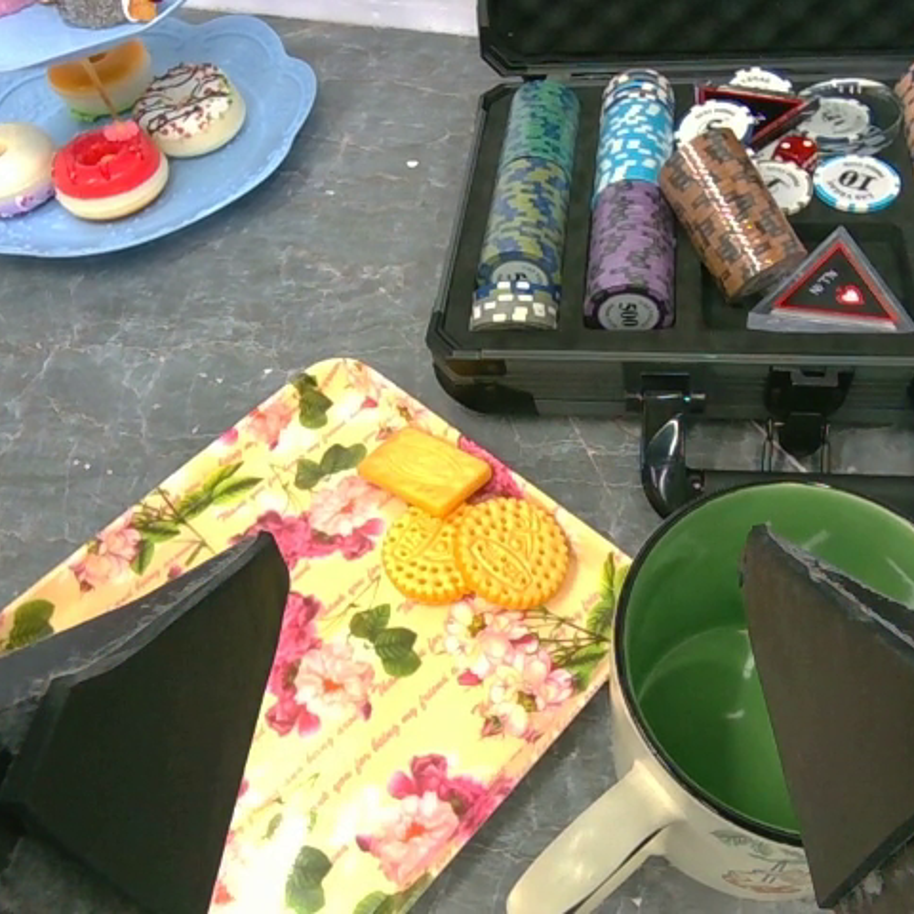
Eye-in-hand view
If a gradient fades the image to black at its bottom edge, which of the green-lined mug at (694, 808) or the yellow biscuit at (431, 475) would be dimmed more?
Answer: the green-lined mug
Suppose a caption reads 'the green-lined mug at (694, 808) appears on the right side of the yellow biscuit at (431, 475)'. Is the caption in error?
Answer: no
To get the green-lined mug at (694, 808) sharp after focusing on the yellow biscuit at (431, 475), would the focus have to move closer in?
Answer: yes
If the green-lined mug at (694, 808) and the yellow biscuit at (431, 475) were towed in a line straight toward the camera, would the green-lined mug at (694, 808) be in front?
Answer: yes
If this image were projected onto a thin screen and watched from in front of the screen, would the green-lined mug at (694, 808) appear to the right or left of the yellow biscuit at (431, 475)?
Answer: right
